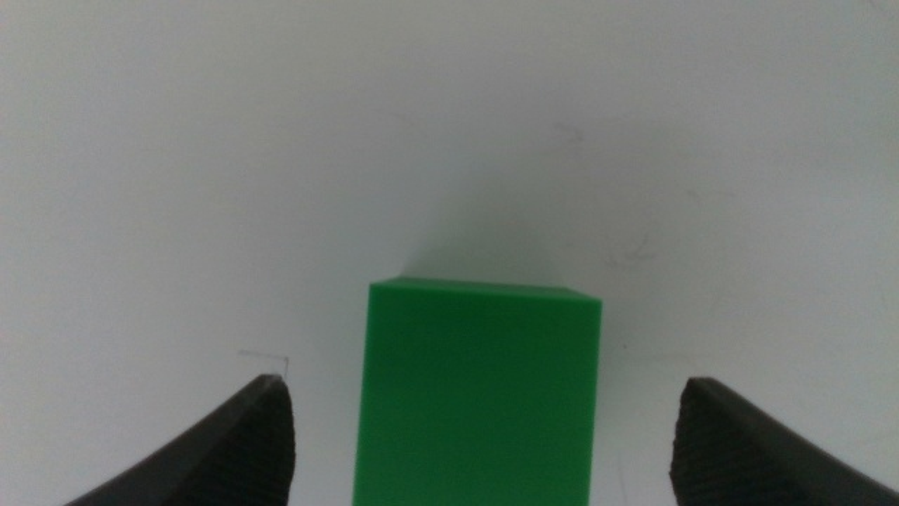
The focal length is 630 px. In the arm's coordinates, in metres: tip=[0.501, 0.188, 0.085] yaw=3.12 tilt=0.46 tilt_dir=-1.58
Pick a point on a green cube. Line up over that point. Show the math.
Green cube: at (479, 391)
Where the gripper would land: (477, 418)
Gap right in the picture: about 0.000 m
Gap up in the picture: about 0.006 m
Picture right, in the arm's axes = (cos(yaw), sin(yaw)) = (cos(3.12), sin(3.12)) = (-1.000, 0.022)
Picture up, in the arm's axes = (-sin(yaw), cos(yaw)) = (-0.022, -1.000)
Move = gap right * picture right + gap up * picture up = 0.000 * (-1.000, 0.022) + 0.006 * (-0.022, -1.000) = (0.000, -0.006) m
New position = tip + move = (0.501, 0.188) + (0.000, -0.006) = (0.501, 0.182) m
Distance to move = sqrt(0.000^2 + (-0.006)^2) = 0.006 m
Already lined up (within 0.02 m)? 0.006 < 0.02, so yes
